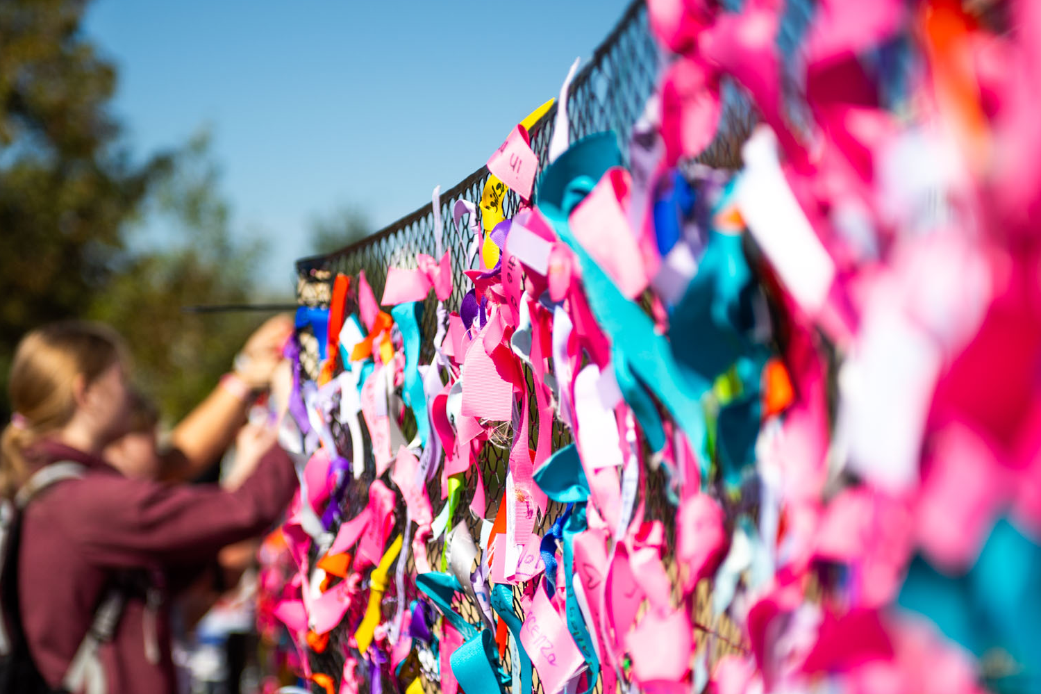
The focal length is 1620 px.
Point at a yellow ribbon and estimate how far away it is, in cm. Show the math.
Position in the image: (376, 595)
Opposite edges: (359, 651), (395, 533)
Size in pixels = √((395 - 359)² + (651 - 533)²) = 123 px
Actual size ≈ 13.0 cm
Distance = focal length · actual size / size in pixels = 1620 · 13.0 / 123 = 171.2 cm
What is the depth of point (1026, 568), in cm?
89.9
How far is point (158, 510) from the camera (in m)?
1.98
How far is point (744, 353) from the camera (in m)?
1.07
